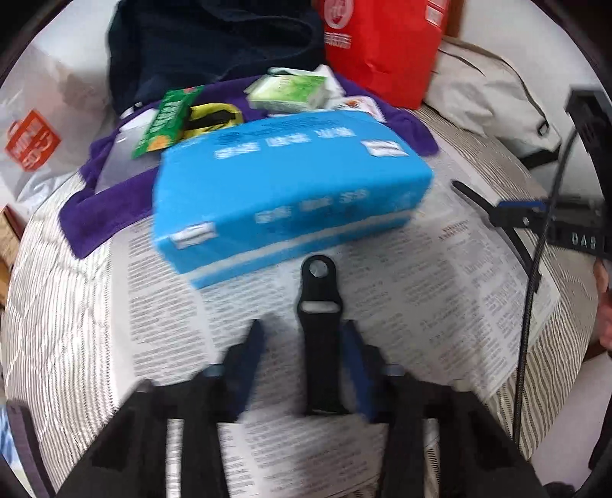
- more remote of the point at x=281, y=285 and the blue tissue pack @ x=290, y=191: the point at x=281, y=285
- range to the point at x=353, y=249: 153 millimetres
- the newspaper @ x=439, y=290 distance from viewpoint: 136 millimetres
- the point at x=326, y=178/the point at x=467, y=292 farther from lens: the point at x=467, y=292
